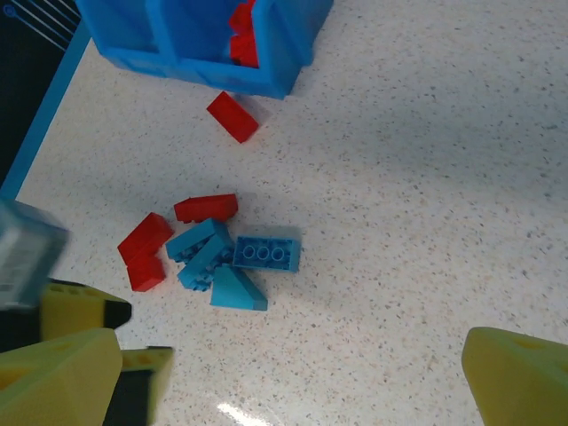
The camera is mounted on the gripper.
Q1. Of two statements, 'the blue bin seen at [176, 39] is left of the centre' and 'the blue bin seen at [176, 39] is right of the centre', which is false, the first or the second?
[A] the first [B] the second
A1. [B] the second

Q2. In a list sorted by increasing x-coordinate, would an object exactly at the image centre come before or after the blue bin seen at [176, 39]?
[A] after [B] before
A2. [A] after

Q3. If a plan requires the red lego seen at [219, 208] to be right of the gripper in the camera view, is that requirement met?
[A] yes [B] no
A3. [B] no

